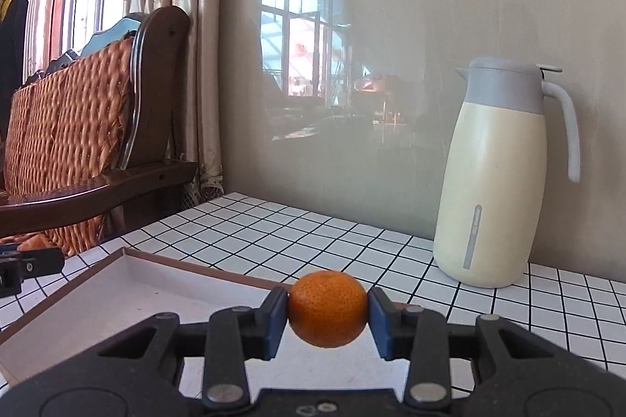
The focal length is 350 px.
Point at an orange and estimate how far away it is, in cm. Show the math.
Pixel: (327, 304)
Endpoints: (327, 270), (327, 347)
Span in the image = 347 - 270 = 77 px
Actual span ~ 3.1 cm
Distance from the camera = focal length * actual span / span in the image = 350 * 3.1 / 77 = 14.1 cm
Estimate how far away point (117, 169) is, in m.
0.598
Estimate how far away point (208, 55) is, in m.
0.644
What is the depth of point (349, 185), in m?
0.617
